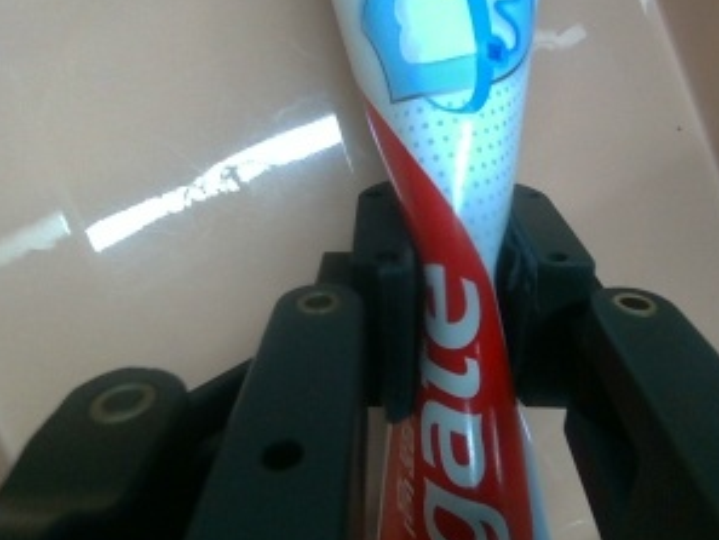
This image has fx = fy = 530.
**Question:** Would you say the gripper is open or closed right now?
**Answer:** Closed around an object

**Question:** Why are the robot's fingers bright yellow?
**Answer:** The fingers aren't yellow; they're black or very dark.

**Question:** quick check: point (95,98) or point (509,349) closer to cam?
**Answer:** Point (509,349)

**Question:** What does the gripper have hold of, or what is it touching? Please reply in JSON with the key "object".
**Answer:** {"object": "toothpaste tube"}

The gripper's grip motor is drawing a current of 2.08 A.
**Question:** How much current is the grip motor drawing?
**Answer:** The grip motor is drawing 2.08 A.

